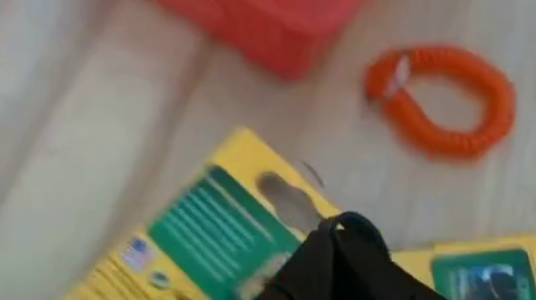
1. To grasp the orange coil at (x=449, y=61), what opening width is needed in cm? Answer in JSON.
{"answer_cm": 5.1}
2. What's the distance to the orange coil at (x=449, y=61) from the camera position in cm? Answer in JSON.
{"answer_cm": 17.1}
